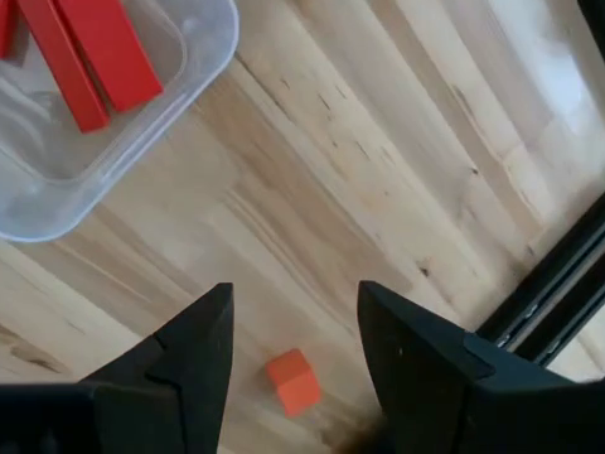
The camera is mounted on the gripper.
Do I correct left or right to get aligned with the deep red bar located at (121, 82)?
Left.
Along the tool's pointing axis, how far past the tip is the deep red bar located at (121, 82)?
~13.7 centimetres.
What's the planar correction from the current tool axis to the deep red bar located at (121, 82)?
Left: 8.7 centimetres; up: 5.2 centimetres.
